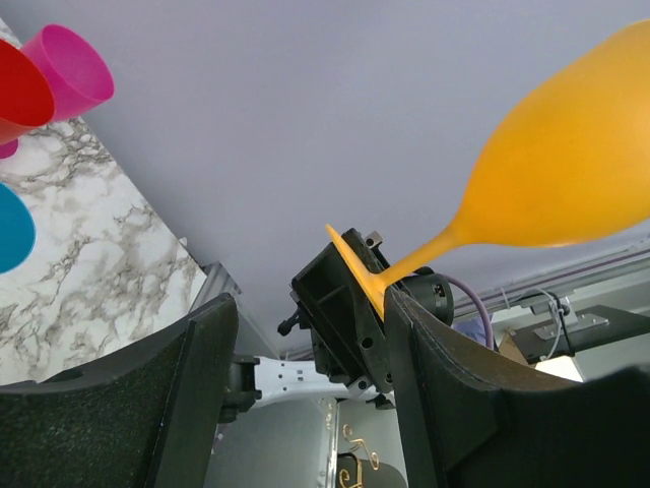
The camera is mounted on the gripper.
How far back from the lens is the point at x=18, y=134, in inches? 13.9 in
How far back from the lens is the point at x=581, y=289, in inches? 29.2 in
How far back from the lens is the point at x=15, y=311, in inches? 17.3 in
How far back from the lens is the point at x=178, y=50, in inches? 23.3 in
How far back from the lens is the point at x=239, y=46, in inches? 22.9 in
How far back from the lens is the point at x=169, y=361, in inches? 3.3 in
